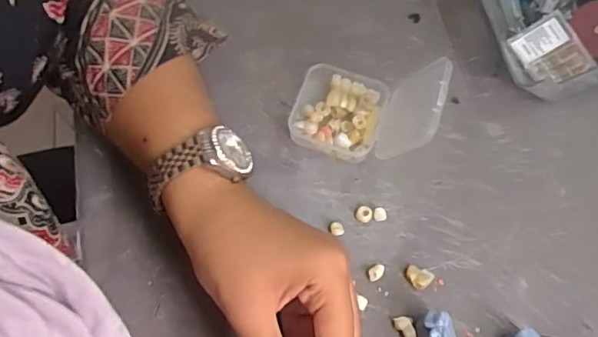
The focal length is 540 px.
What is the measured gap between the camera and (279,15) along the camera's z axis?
38.5cm

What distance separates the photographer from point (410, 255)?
32.6 cm

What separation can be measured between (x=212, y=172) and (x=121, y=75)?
7.5 cm

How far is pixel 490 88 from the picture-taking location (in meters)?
0.368

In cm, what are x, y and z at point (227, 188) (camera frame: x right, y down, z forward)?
(-3.7, 1.0, 27.6)

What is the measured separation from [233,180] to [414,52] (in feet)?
0.566

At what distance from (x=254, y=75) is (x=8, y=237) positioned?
201 millimetres

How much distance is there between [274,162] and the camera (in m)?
0.344

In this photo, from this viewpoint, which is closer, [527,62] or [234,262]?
[234,262]

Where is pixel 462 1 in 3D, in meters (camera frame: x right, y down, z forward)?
(0.120, -0.122, 0.392)

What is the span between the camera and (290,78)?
364mm

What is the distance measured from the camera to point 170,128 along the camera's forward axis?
0.918ft

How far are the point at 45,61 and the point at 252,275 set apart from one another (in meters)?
0.173

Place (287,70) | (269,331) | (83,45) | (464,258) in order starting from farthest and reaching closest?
(287,70) → (464,258) → (83,45) → (269,331)

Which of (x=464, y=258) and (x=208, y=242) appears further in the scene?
(x=464, y=258)

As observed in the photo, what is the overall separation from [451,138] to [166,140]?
0.610 feet

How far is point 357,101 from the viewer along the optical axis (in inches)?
13.72

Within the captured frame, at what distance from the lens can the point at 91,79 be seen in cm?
29.5

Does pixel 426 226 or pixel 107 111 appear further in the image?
pixel 426 226

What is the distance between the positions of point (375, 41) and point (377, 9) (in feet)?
0.088

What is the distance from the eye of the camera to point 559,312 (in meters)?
0.315

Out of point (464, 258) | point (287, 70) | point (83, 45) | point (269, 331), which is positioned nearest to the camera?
point (269, 331)

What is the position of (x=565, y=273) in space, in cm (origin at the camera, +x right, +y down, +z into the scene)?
(16.1, 6.3, 32.4)
